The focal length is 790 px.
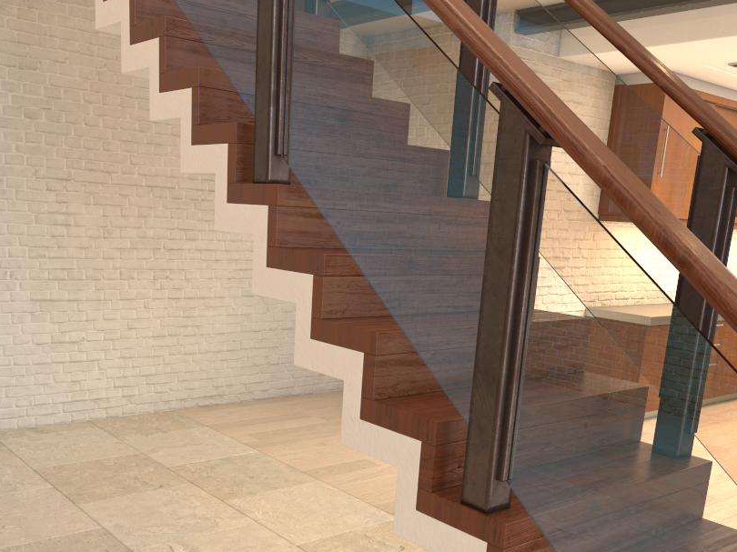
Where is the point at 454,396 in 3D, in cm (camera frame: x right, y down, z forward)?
(22, 31, 200)

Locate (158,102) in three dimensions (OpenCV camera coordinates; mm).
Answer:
(-780, -632, 3083)

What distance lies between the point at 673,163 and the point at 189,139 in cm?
161

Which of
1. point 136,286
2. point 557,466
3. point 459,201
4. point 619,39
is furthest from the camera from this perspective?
point 136,286

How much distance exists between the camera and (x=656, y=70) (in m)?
2.55

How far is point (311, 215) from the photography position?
8.50 ft

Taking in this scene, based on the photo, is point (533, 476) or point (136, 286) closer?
point (533, 476)

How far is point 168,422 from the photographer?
5.83 m

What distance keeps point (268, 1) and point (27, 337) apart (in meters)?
3.76

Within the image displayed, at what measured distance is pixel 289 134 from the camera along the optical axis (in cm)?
253

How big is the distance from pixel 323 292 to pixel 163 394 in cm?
417

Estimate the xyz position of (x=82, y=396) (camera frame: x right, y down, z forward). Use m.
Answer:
(-2.10, 0.87, 5.71)

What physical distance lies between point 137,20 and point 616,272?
229 cm

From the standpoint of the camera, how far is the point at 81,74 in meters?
5.58

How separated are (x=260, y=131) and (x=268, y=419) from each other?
3.87 meters

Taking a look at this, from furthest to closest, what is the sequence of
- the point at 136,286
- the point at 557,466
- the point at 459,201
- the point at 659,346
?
1. the point at 136,286
2. the point at 459,201
3. the point at 557,466
4. the point at 659,346

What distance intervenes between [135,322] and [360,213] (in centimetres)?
409

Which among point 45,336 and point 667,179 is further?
point 45,336

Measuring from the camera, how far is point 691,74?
6.68 m

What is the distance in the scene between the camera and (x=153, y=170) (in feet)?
19.6

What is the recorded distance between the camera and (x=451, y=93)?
2.02 m

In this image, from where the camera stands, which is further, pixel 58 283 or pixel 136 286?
pixel 136 286

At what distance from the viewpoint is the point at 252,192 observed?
103 inches
